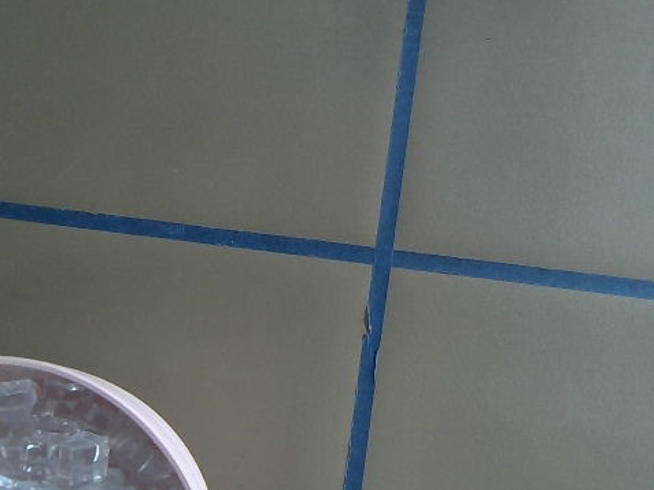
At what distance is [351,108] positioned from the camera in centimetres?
37.1

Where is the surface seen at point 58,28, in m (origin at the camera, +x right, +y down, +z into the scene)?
(-0.163, -0.132, 0.386)

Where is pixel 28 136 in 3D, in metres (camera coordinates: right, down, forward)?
(-0.180, -0.066, 0.382)

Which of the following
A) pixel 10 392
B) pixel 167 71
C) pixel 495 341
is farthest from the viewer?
pixel 167 71

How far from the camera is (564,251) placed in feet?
1.17

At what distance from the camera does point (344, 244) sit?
0.36 meters

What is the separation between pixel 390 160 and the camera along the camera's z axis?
36.7 centimetres

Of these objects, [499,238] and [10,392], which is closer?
[10,392]

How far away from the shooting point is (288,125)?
1.222 ft

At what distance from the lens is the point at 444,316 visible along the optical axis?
14.11 inches

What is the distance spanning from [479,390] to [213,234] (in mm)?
176

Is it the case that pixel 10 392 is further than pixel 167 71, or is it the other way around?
pixel 167 71

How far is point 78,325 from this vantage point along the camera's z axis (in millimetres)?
370

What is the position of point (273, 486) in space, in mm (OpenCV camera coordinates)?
(-30, 137, 355)

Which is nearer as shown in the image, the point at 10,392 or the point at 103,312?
the point at 10,392

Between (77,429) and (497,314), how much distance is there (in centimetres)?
23.1

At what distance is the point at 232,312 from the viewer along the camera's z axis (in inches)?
14.38

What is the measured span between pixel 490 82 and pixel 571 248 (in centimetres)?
10.5

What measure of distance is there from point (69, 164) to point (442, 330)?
24.0 centimetres

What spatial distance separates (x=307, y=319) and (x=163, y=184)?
117mm

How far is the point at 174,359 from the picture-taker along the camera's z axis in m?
0.36

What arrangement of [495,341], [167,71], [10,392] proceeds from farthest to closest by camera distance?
[167,71], [495,341], [10,392]

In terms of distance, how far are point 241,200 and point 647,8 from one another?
0.26 meters
